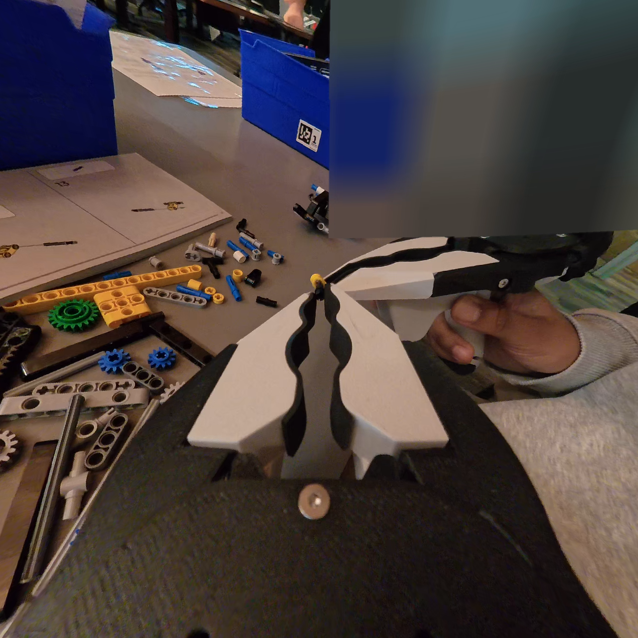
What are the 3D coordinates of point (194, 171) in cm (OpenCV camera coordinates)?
(-13.8, -16.3, 29.7)

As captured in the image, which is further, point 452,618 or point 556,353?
point 556,353

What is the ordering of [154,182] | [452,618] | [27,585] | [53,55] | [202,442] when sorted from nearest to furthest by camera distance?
1. [452,618]
2. [202,442]
3. [27,585]
4. [53,55]
5. [154,182]

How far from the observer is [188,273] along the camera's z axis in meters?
0.193

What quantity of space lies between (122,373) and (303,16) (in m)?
3.345

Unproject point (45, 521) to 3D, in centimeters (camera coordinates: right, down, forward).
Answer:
(-10.0, 7.4, 9.8)

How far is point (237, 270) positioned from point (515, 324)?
0.665 ft

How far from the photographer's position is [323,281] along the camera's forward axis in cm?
17.1

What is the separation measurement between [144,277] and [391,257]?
0.167 m

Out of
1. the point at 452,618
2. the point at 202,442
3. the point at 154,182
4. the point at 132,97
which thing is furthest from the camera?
the point at 132,97

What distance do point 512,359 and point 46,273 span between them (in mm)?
316

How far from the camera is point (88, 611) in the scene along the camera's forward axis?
3.8 centimetres

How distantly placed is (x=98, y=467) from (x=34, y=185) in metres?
0.222

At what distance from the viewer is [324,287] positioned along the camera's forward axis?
15.3 centimetres

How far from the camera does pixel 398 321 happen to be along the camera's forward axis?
0.583 feet

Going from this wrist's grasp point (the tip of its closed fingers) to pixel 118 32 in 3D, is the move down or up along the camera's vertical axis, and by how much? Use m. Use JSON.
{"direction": "up", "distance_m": 0.544}

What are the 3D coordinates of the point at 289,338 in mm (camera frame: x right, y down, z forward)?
(-11, 7, 98)

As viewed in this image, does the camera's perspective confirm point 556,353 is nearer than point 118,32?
Yes

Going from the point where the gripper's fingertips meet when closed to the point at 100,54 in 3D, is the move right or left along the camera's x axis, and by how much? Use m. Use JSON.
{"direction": "left", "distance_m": 0.166}

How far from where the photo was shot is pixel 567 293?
242.9cm

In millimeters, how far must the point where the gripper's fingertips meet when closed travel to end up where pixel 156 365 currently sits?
98

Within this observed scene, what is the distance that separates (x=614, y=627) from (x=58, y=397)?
244 mm

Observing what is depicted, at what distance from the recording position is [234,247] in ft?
0.764

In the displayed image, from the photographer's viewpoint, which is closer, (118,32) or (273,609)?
(273,609)

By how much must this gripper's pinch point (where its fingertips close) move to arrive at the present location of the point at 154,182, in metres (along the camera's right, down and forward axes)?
(-0.157, -0.115, 0.101)

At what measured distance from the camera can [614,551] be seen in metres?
0.119

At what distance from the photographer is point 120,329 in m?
0.152
